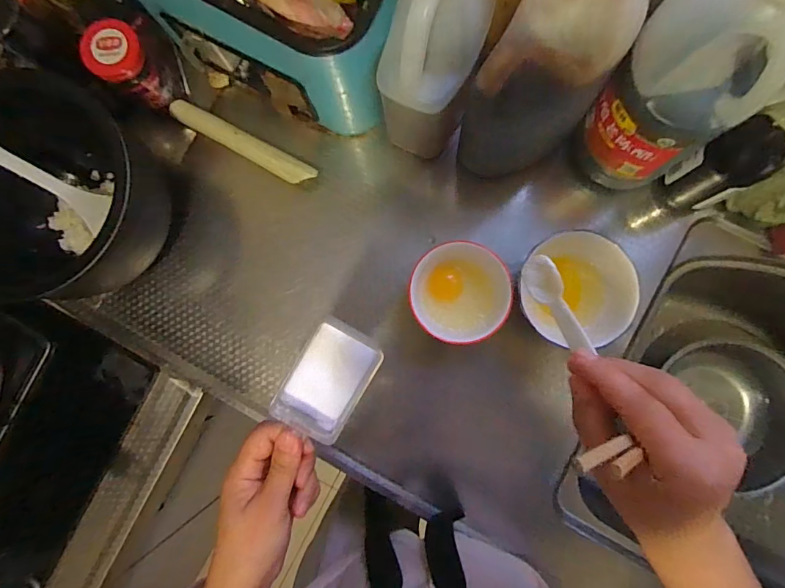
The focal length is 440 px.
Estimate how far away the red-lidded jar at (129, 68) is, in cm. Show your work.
Endpoints: (79, 39), (181, 93)
Real size ≈ 13.7 cm
Size in pixels = √((181 - 79)² + (93 - 39)²) = 115 px
Depth = focal length × real size / size in pixels = 440 × 13.7 / 115 = 52.4 cm
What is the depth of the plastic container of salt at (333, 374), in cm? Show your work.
Endpoints: (357, 331), (298, 430)
Real size ≈ 8.8 cm
Size in pixels = √((357 - 298)² + (430 - 331)²) = 115 px
Depth = focal length × real size / size in pixels = 440 × 8.8 / 115 = 33.7 cm
